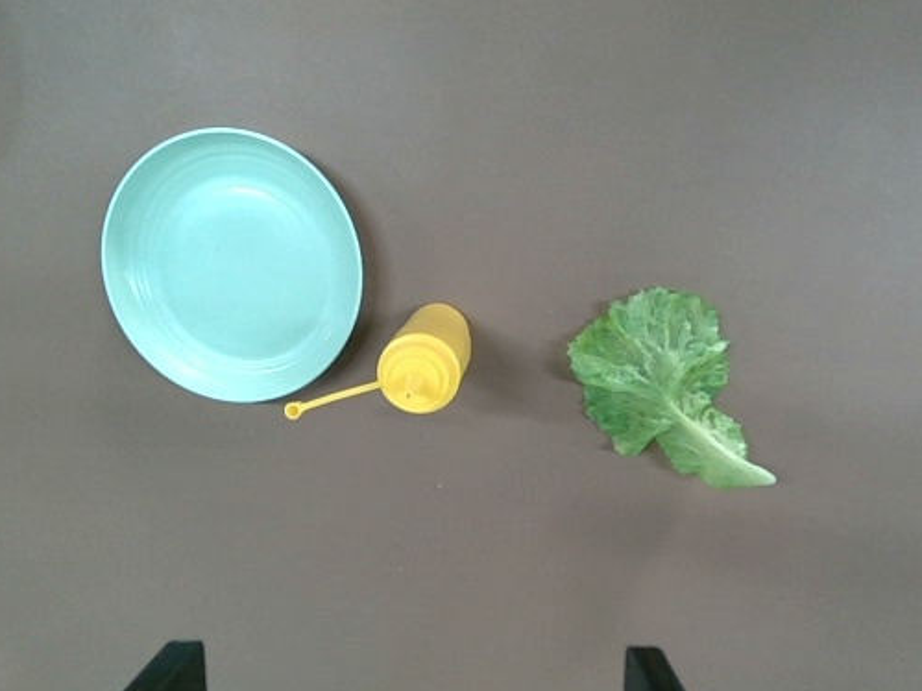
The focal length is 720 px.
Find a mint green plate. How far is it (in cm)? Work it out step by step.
Position in the image: (231, 252)
Opposite edges: (231, 130), (231, 400)
Size in the image = 400 - 130 = 270 px
Actual size ≈ 19.7 cm
Distance from the camera = focal length * actual size / size in the image = 720 * 19.7 / 270 = 52.5 cm
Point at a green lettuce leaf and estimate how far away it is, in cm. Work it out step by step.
Position in the image: (651, 366)
Opposite edges: (628, 298), (691, 474)
Size in the image = sqrt((691 - 628)^2 + (474 - 298)^2) = 187 px
Actual size ≈ 14.0 cm
Distance from the camera = focal length * actual size / size in the image = 720 * 14.0 / 187 = 53.9 cm
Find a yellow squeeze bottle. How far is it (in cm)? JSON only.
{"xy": [424, 361], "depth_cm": 40.3}
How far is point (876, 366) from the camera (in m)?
0.52
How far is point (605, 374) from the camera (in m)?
0.52
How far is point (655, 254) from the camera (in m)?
0.52
